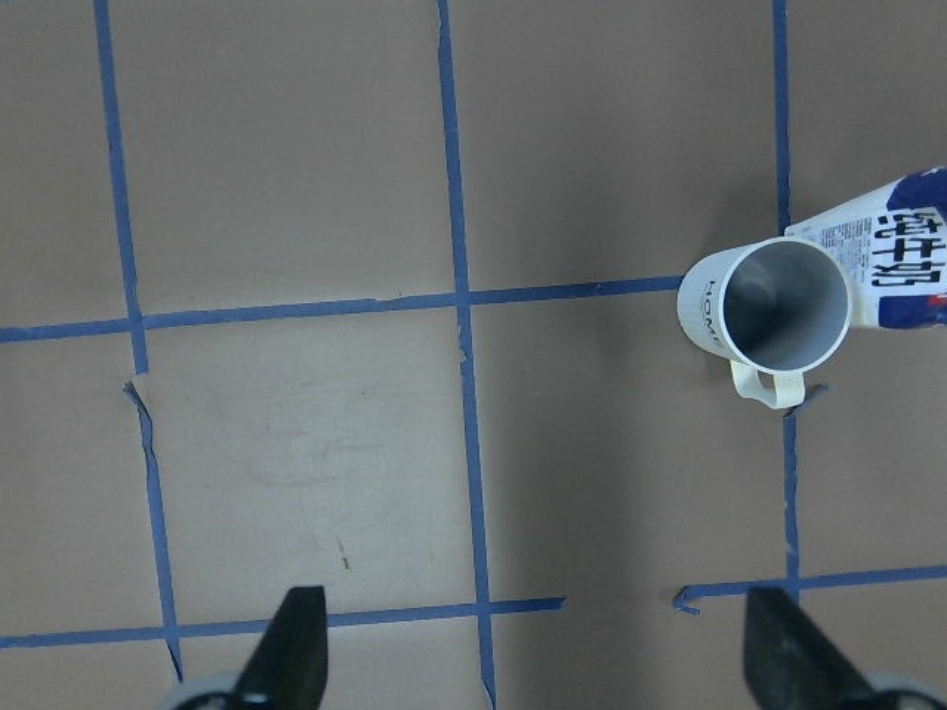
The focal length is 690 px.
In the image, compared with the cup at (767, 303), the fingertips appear lower.
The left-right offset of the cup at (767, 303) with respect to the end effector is 7.7 inches right.
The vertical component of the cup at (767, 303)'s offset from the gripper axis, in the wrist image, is 2.3 inches up.
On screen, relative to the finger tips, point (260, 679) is lower.
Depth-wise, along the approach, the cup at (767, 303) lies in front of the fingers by 13.8 inches.
